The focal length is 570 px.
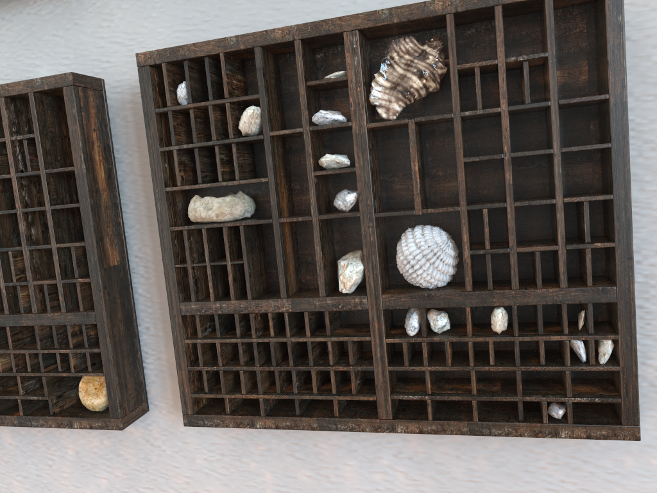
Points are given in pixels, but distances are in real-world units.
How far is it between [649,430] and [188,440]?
1.70ft

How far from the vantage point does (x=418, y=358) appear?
0.59 meters

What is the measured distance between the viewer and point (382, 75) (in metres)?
0.55

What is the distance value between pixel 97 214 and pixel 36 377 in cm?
25

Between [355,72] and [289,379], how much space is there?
0.34 meters

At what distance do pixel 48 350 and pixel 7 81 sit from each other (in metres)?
0.36

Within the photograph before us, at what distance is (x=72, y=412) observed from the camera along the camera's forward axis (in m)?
0.70

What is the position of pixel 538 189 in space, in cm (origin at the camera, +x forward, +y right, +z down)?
(56, 21, -5)

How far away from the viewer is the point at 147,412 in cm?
73

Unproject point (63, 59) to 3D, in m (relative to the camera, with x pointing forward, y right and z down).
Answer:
(0.72, -0.34, -0.23)

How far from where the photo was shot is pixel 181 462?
72 centimetres

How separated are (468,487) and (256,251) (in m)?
0.35

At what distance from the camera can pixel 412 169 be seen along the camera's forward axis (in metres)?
0.54

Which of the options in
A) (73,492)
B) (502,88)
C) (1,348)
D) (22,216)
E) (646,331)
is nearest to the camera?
(502,88)

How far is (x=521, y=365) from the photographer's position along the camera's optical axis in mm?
539

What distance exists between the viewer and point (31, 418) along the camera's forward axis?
0.70m

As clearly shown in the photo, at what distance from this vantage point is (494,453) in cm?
61

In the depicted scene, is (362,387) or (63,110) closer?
(362,387)

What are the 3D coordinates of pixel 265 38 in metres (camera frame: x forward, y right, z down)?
(0.56, -0.06, -0.20)

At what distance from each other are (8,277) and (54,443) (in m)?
0.24

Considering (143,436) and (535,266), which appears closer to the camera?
(535,266)

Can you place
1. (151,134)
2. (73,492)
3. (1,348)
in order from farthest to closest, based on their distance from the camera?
(73,492) → (1,348) → (151,134)

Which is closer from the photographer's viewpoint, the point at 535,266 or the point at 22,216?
the point at 535,266
